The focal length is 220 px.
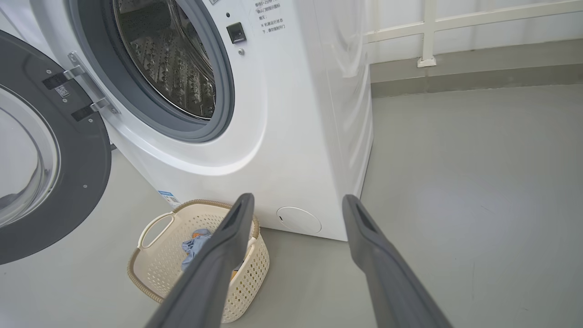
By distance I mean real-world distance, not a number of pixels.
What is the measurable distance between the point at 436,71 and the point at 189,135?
36.07 inches

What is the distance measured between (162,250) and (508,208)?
0.78m

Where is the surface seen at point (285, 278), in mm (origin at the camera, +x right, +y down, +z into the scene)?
(-11, 251, 485)

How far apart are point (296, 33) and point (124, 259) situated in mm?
795

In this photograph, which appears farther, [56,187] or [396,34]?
[396,34]

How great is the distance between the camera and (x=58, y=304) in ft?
1.97

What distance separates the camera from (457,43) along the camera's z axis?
91.2 centimetres

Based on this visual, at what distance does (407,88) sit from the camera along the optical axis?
890mm

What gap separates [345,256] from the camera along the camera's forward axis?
1.576ft

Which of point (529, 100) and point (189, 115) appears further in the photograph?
point (529, 100)

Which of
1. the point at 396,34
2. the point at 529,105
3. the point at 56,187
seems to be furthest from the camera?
the point at 396,34

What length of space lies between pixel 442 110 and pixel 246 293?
2.735ft

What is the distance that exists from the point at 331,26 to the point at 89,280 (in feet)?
3.00

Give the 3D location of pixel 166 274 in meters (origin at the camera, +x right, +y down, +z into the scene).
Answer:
(-0.298, 0.268, 0.531)

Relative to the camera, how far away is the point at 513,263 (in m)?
0.38

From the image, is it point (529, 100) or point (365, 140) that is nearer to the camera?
point (365, 140)

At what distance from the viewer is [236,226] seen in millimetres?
77

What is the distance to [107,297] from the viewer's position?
0.58 m

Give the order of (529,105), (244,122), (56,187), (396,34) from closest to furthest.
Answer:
(244,122) → (56,187) → (529,105) → (396,34)

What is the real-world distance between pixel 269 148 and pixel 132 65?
0.36 meters

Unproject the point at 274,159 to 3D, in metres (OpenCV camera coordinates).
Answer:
(-0.027, -0.005, 0.380)

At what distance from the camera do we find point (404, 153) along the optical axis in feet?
2.19

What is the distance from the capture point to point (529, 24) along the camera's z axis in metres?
0.78
